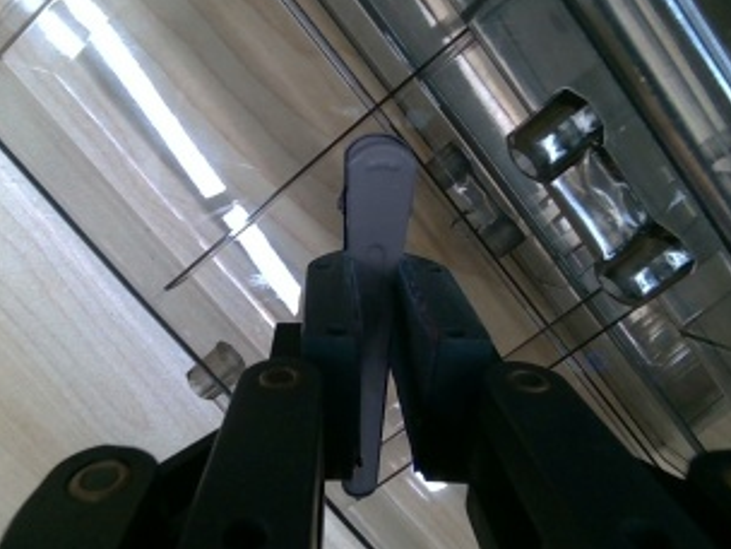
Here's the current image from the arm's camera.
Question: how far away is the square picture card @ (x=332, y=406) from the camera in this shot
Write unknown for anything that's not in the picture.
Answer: unknown

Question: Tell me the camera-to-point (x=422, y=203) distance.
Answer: 0.171 m

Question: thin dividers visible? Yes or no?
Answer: yes

